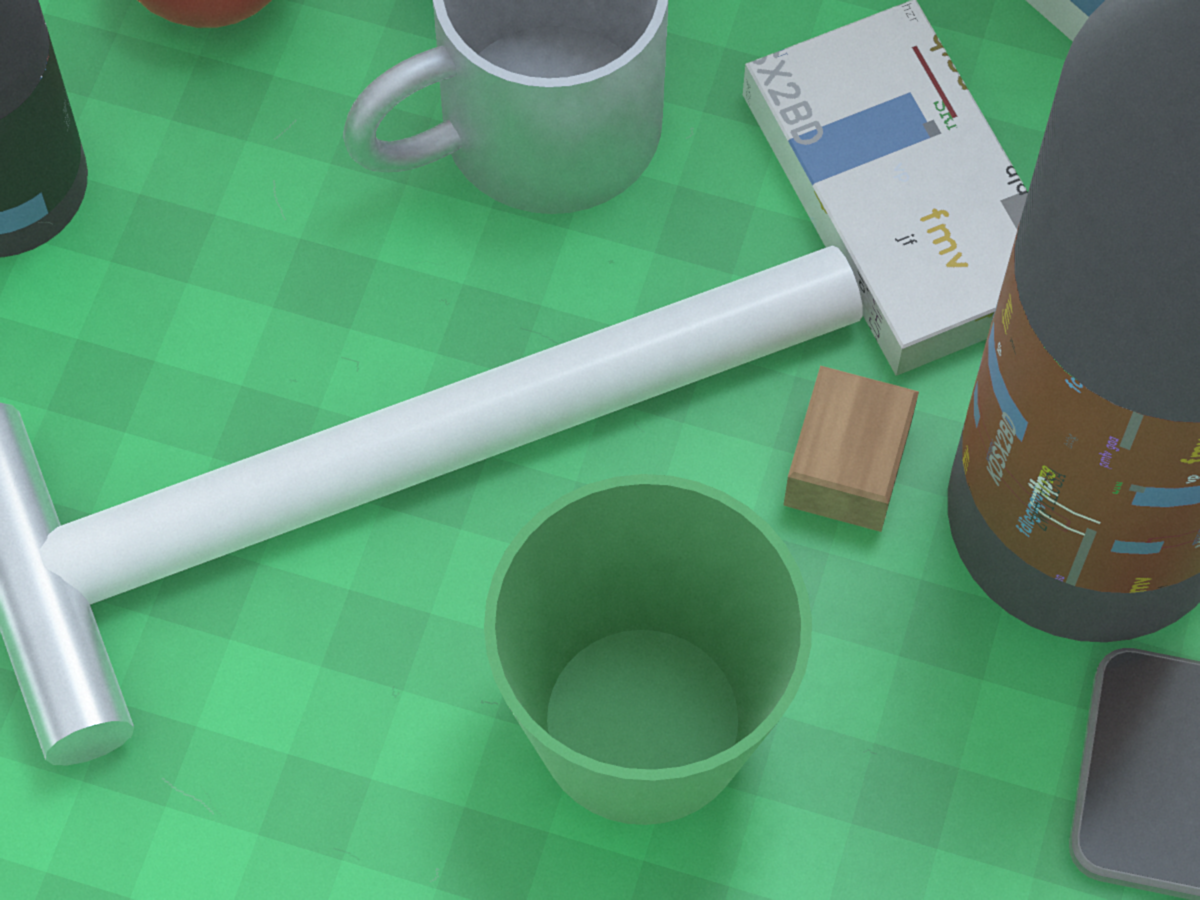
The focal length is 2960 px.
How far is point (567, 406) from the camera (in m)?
0.899
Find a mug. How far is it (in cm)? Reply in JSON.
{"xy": [525, 117], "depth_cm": 89.8}
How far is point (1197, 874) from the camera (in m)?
0.851
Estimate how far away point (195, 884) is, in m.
0.857
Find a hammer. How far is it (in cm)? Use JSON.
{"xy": [349, 476], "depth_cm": 88.6}
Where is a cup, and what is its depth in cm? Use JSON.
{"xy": [647, 641], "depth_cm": 88.5}
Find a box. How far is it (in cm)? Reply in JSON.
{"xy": [895, 176], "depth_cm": 93.3}
